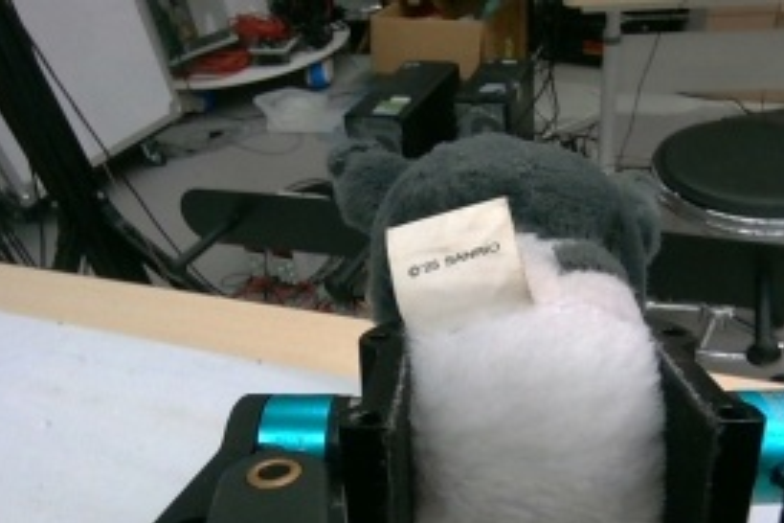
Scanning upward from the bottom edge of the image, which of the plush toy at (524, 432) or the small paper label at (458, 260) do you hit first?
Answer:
The plush toy
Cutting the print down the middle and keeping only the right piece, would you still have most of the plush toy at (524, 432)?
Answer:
Yes
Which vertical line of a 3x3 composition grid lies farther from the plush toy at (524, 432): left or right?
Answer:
Left
